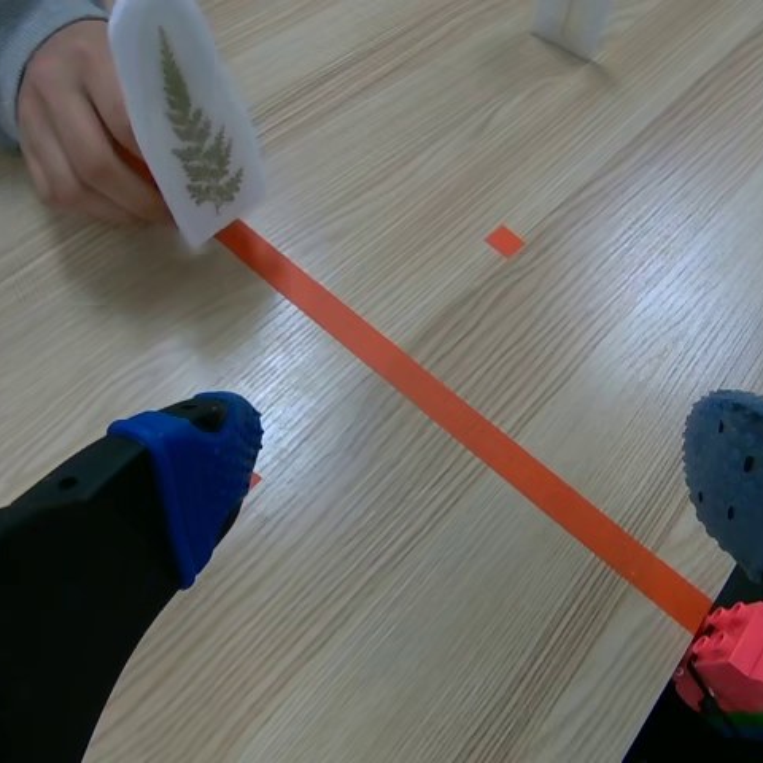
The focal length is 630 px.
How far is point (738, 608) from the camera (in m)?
0.282
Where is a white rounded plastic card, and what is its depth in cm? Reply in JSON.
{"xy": [193, 127], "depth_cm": 27.9}
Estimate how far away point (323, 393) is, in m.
0.327
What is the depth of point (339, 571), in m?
0.286
